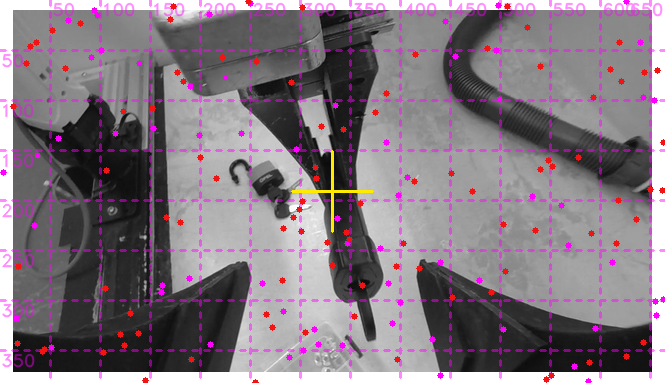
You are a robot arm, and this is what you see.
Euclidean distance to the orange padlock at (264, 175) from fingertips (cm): 36.7
